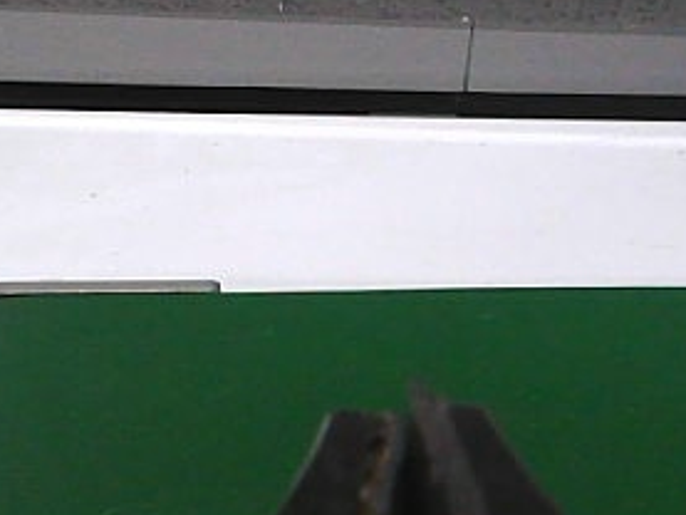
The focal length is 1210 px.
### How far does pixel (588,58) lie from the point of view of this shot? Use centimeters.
57.7cm

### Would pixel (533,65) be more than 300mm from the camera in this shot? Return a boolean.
true

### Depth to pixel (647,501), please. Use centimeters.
35.0cm

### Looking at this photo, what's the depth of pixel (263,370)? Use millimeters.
381mm

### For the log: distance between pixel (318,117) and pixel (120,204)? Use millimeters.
108mm

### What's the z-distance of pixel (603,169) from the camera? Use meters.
0.565m

